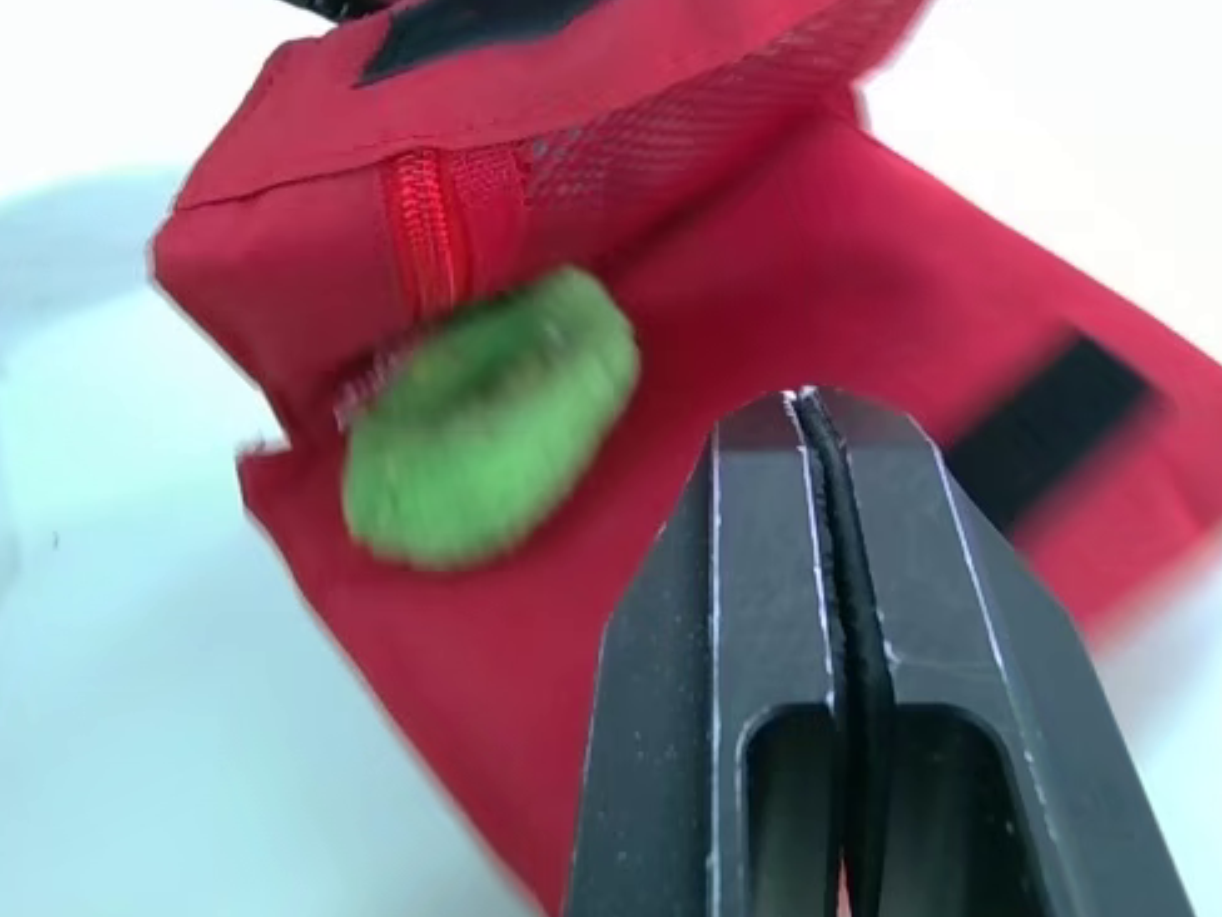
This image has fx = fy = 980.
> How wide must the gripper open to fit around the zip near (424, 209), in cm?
1
